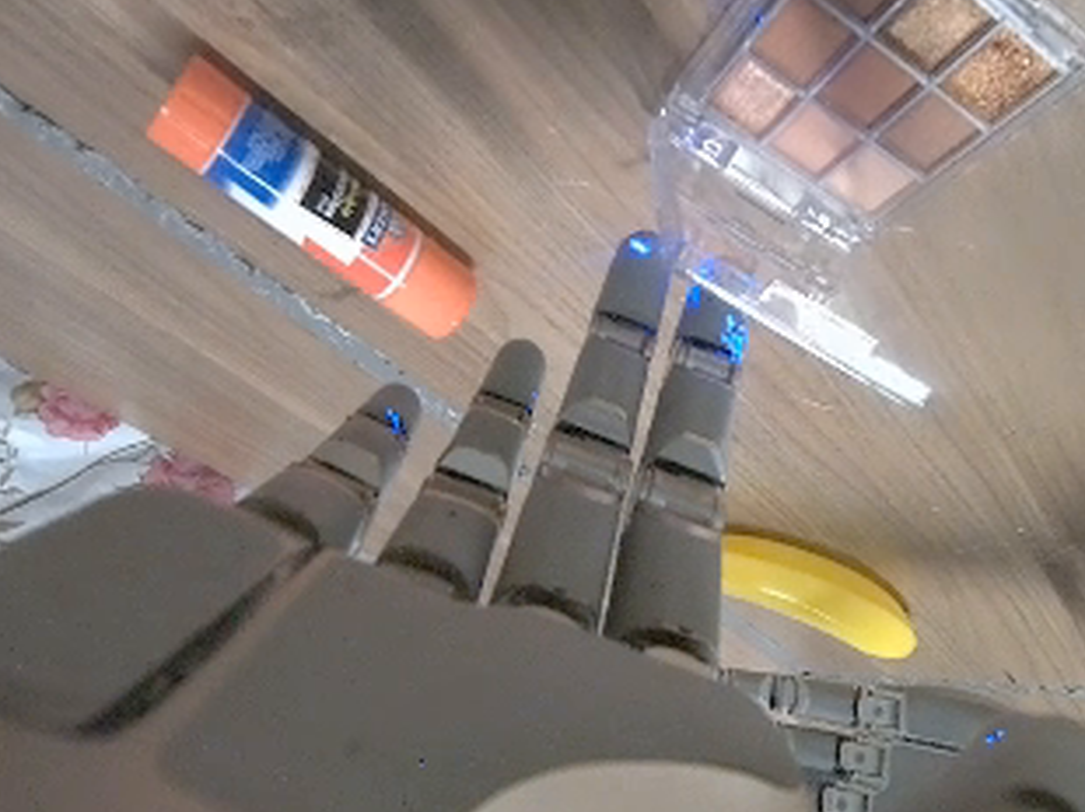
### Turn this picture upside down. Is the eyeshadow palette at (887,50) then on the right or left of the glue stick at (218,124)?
left

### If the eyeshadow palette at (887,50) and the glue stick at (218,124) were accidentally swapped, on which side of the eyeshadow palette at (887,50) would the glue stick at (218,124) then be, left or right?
right

